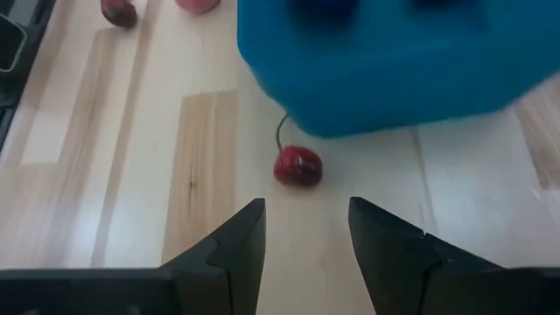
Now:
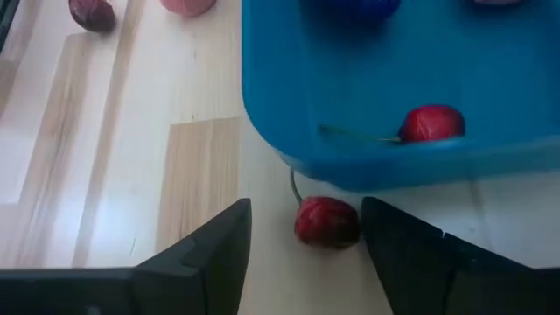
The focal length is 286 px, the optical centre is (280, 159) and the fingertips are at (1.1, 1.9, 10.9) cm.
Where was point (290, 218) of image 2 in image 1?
[274, 164]
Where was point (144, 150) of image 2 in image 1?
[162, 117]
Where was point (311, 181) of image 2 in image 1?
[290, 136]
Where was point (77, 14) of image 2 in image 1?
[107, 12]
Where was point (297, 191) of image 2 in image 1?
[279, 141]
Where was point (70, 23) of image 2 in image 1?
[100, 20]
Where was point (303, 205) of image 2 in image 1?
[282, 153]
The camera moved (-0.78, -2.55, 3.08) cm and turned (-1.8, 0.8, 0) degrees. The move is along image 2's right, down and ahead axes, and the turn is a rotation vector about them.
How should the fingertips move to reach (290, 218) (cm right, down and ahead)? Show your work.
Same point in image 1: (274, 164)
Lens distortion: small
Corrected for the turn = (274, 164) rotated by (1.8, -0.8, 0) degrees = (270, 155)
Disparity in y = 155 − 218 = -63 px
Pixels from centre = 155 − 159 = -4 px
Depth = (focal length × move down − pixels from centre × move ahead) / disparity = (286 × (-2.55) − (-4) × 3.08) / (-63) = (-729.3 − (-12.32)) / (-63) = -716.98 / (-63) = 11.4 cm
Right of the camera = (x − centre x) × depth / focal length = (290 − 280) × 11.4 / 286 = 0.4 cm
Down from the camera = (y − centre y) × depth / focal length = (218 − 159) × 11.4 / 286 = 2.4 cm
From the fingertips = (right, down, depth) − fingertips = (0.4, 2.4, 11.4) − (1.1, 1.9, 10.9) = (-0.7, 0.5, 0.5) cm
Would closing now pinch that exact spot? yes
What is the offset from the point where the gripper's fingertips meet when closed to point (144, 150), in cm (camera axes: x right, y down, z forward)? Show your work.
Same point in image 1: (162, 117)
Lens distortion: small
Corrected for the turn = (162, 117) rotated by (1.8, -0.8, 0) degrees = (157, 107)
Disparity in y = 107 − 150 = -43 px
Pixels from centre = 107 − 159 = -52 px
Depth = (focal length × move down − pixels from centre × move ahead) / disparity = (286 × (-2.55) − (-52) × 3.08) / (-43) = (-729.3 − (-160.16)) / (-43) = -569.14 / (-43) = 13.2 cm
Right of the camera = (x − centre x) × depth / focal length = (144 − 280) × 13.2 / 286 = -6.3 cm
Down from the camera = (y − centre y) × depth / focal length = (150 − 159) × 13.2 / 286 = -0.4 cm
From the fingertips = (right, down, depth) − fingertips = (-6.3, -0.4, 13.2) − (1.1, 1.9, 10.9) = (-7.4, -2.3, 2.3) cm
Would closing now pinch that exact spot? no
